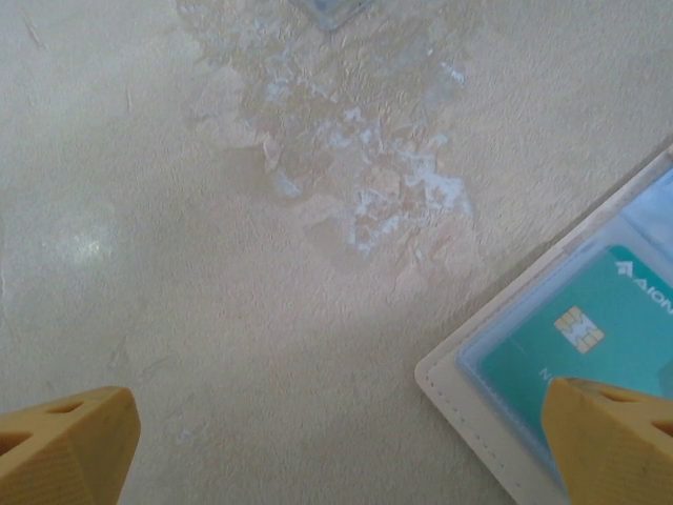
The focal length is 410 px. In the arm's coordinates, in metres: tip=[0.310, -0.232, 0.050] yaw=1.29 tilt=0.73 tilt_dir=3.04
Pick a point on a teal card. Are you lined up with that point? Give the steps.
Teal card: pixel (604, 328)
Where the gripper would land, going straight down: (352, 389)
Gap right in the picture ~ 0.072 m
Gap up in the picture ~ 0.018 m
Picture right, in the arm's axes = (cos(yaw), sin(yaw)) = (cos(1.29), sin(1.29)) = (0.277, 0.961)
Picture up, in the arm's axes = (-sin(yaw), cos(yaw)) = (-0.961, 0.277)
Move = gap right * picture right + gap up * picture up = 0.072 * (0.277, 0.961) + 0.018 * (-0.961, 0.277) = (0.003, 0.074) m
Target = tip + move = (0.310, -0.232) + (0.003, 0.074) = (0.313, -0.158) m
Length of the move = sqrt(0.003**2 + 0.074**2) = 0.074 m
Lined up (within 0.02 m)? 0.074 >= 0.02, so no
